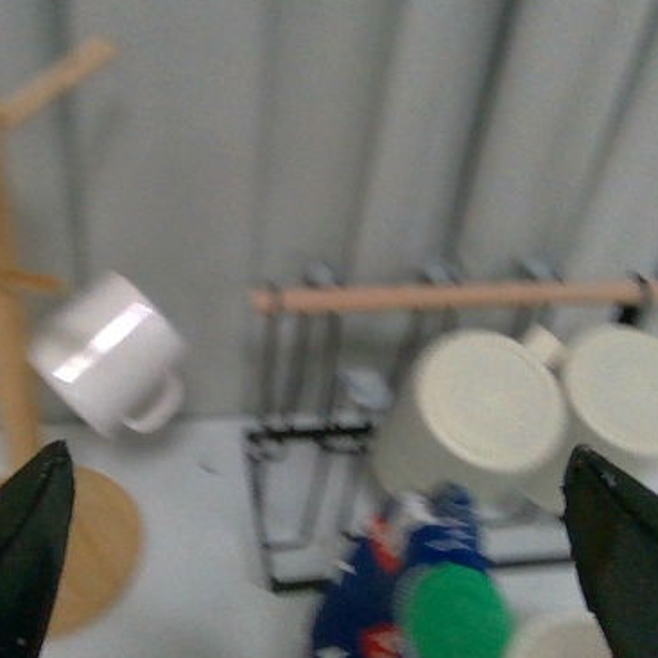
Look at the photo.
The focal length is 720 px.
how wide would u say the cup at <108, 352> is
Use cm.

6.6 centimeters

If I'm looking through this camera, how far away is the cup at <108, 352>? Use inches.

14.6 inches

